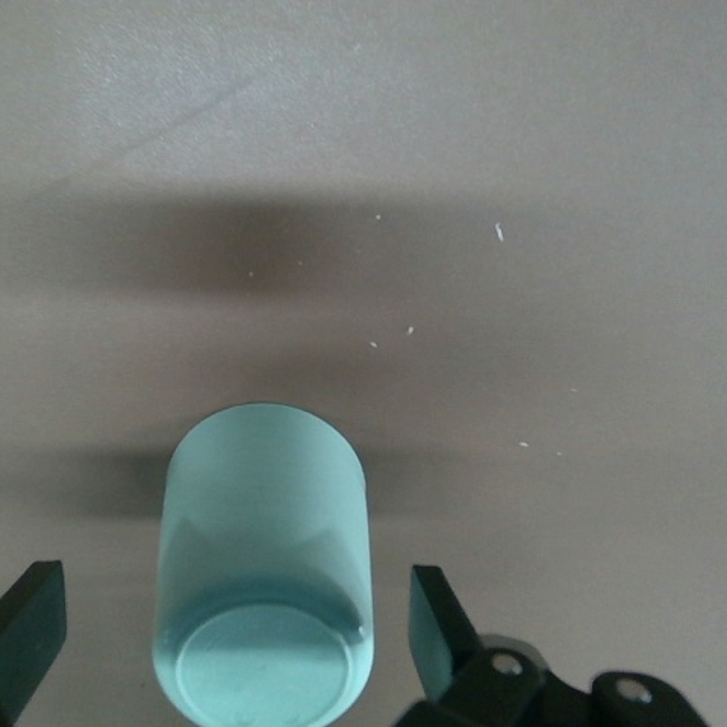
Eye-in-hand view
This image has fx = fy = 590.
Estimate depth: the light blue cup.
5.4 inches.
